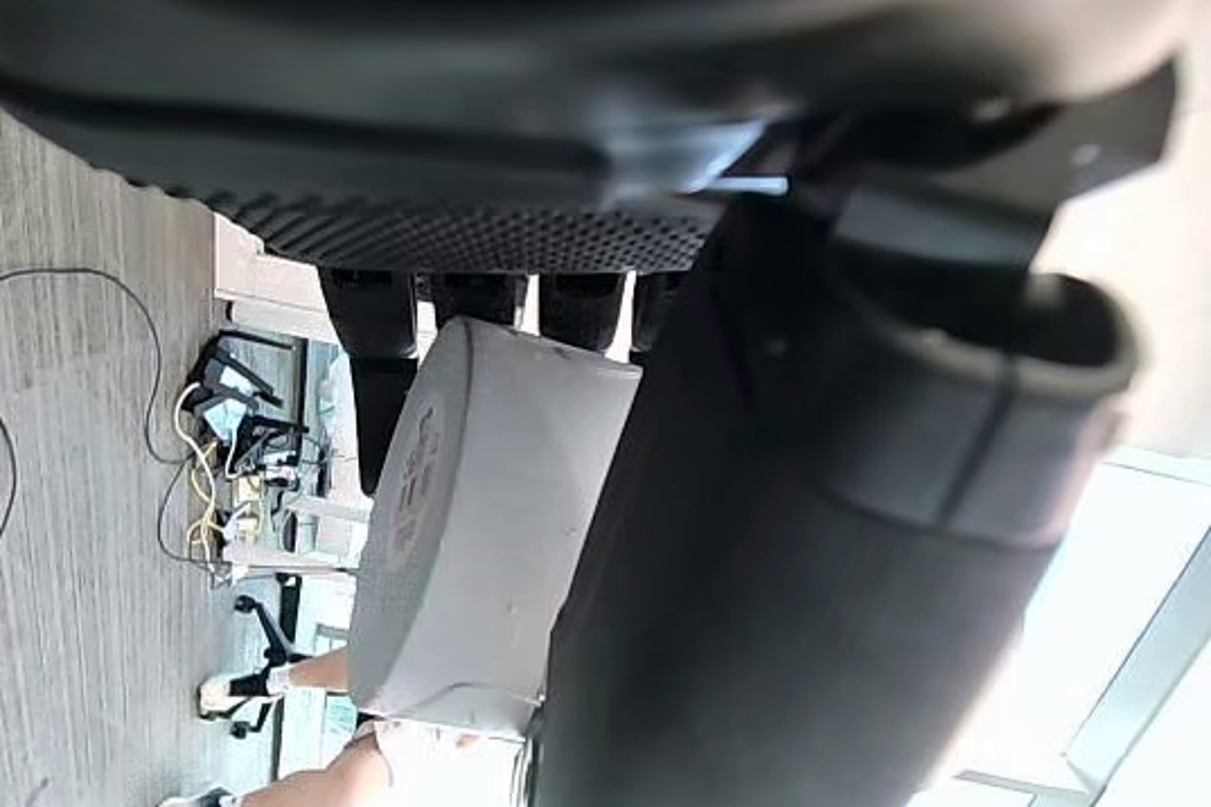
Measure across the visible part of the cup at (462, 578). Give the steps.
Real span ≈ 5.8 cm
Edges: (417, 720), (538, 339)
Span in the image = √((538 − 417)² + (720 − 339)²) = 400 px
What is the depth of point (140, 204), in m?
1.294
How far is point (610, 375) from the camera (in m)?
0.100
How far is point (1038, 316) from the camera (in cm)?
4.3
